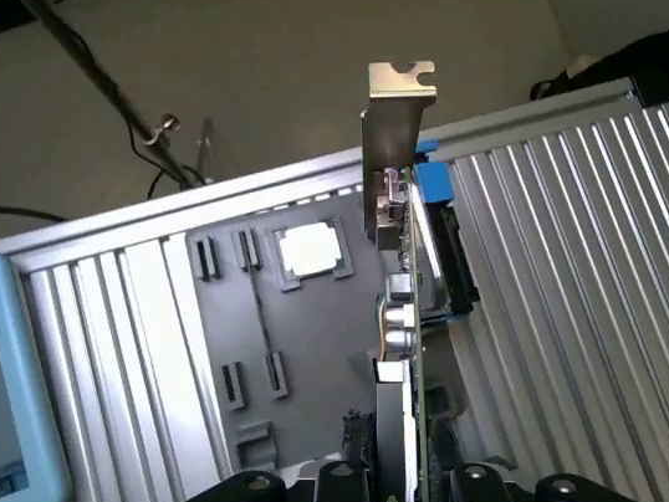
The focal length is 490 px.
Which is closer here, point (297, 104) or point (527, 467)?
point (527, 467)

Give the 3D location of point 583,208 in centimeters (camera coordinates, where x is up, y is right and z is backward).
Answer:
(4.3, 24.8, -47.3)

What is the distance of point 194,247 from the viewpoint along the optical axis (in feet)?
1.365

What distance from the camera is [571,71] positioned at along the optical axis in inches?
52.15

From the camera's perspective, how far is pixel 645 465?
0.433 m

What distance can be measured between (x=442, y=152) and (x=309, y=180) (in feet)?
0.441

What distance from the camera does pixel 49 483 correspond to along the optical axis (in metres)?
0.367

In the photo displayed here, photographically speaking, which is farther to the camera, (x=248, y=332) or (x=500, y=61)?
(x=500, y=61)

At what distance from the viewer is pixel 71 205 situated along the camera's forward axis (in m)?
1.295

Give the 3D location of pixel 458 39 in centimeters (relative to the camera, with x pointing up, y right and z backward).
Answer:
(63.6, 37.1, -143.8)

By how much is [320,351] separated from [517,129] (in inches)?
11.62

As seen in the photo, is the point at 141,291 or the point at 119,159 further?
the point at 119,159

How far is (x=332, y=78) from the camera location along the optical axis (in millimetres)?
1390

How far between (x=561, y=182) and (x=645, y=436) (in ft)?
0.829

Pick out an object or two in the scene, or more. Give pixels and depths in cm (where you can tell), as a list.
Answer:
- ribbed bench (585,267): 46.1 cm
- gpu (401,317)
- processor chip (310,250): 43.1 cm
- grey tray (246,343): 42.6 cm
- silver bracket (401,106)

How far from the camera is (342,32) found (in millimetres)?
1421

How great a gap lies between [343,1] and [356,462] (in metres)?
1.544

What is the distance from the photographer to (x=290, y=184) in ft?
1.519
